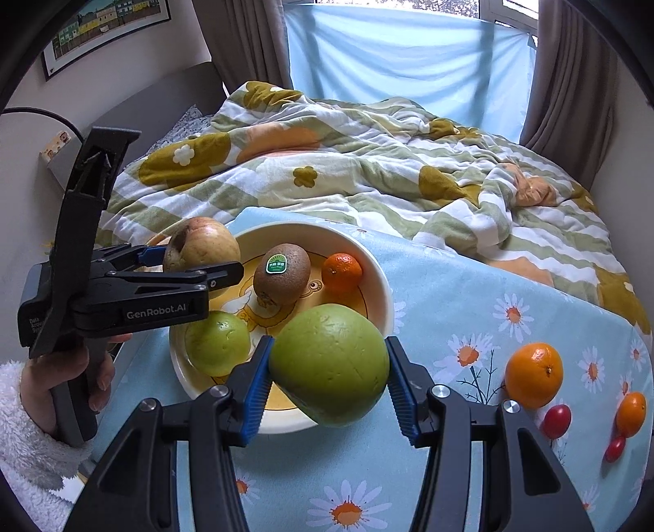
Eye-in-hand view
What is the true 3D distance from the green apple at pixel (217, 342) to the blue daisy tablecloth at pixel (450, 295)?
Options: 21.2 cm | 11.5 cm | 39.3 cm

21.2 cm

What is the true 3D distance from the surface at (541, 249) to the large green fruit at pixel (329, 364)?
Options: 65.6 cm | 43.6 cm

65.6 cm

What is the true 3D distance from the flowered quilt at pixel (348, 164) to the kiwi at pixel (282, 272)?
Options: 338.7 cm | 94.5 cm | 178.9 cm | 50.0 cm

50.0 cm

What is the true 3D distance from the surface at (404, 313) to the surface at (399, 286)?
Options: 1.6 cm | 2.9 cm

2.9 cm

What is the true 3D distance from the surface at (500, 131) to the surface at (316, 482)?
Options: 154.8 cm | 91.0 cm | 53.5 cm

154.8 cm

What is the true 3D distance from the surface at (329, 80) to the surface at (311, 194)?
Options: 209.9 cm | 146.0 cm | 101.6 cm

101.6 cm

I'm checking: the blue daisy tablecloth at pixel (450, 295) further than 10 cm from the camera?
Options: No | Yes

Yes

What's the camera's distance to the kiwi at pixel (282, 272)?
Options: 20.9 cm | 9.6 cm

20.9 cm

